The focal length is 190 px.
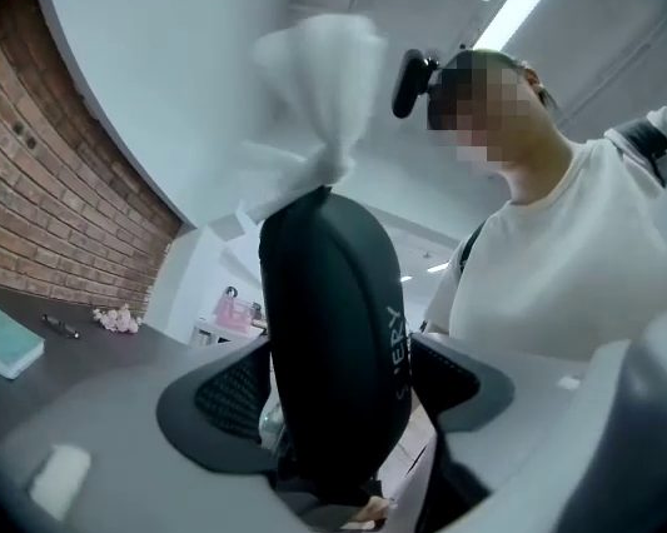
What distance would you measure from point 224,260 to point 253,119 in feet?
5.642

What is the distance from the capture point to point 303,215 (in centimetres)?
8.8

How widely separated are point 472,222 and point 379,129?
168.2cm

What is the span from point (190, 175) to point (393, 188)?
1793mm

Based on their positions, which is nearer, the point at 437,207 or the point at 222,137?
the point at 222,137

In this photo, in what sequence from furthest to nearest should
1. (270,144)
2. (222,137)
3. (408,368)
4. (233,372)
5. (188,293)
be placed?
(270,144) > (188,293) > (222,137) > (408,368) > (233,372)

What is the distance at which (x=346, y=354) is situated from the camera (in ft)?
0.290

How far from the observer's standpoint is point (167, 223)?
0.989 metres

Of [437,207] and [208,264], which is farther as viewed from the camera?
[437,207]

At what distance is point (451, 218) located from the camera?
1966 mm

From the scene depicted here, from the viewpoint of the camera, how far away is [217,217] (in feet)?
4.008

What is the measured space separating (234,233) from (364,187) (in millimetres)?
1298

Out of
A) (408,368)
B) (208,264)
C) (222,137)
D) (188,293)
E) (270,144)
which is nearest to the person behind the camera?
(408,368)

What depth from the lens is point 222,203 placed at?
1.248m

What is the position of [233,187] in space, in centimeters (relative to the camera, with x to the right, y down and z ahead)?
(-78.5, -60.0, 129.5)

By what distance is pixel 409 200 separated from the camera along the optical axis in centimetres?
185.7

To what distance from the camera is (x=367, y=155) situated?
6.006 ft

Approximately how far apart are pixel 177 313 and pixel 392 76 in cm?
269.5

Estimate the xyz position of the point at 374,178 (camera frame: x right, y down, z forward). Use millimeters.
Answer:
(428, -916, 1798)

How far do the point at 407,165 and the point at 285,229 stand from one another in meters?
2.370

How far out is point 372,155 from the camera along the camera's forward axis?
185.0cm

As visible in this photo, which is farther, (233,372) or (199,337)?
(199,337)

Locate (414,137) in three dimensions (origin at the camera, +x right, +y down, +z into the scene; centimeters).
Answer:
(104.5, -165.4, 196.4)
